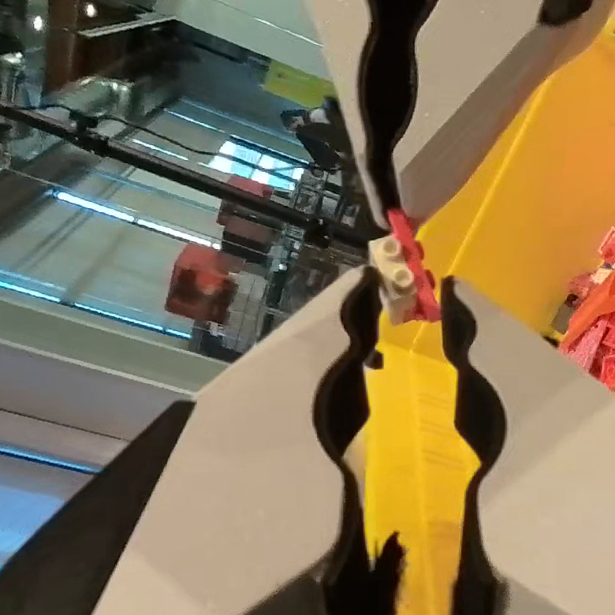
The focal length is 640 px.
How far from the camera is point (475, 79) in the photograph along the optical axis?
0.368ft

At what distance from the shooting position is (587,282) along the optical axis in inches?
12.87

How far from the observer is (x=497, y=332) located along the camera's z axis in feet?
0.353

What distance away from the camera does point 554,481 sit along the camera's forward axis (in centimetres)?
7.6
